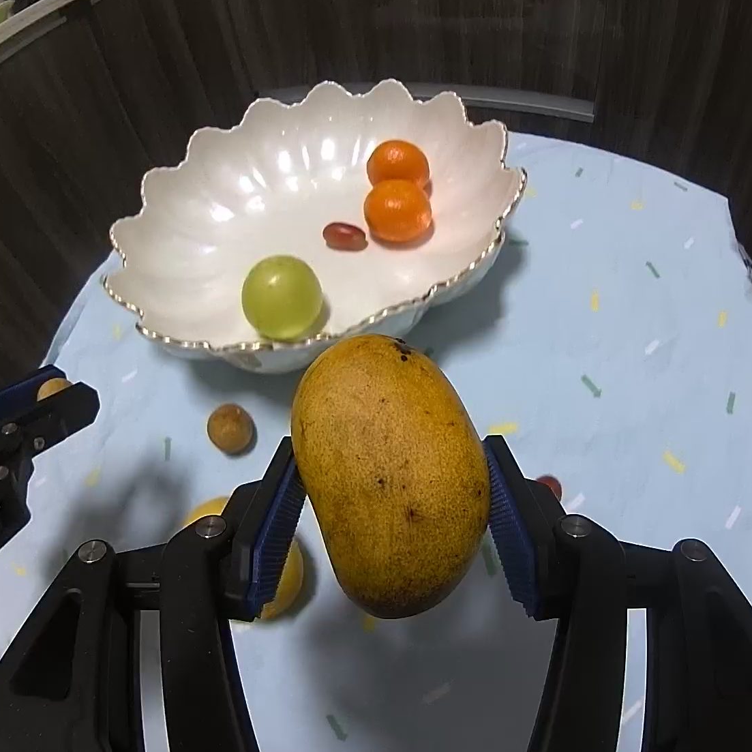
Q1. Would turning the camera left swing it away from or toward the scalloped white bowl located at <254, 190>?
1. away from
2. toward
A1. 2.

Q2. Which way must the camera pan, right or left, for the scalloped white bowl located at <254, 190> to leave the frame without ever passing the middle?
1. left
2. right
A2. 2.

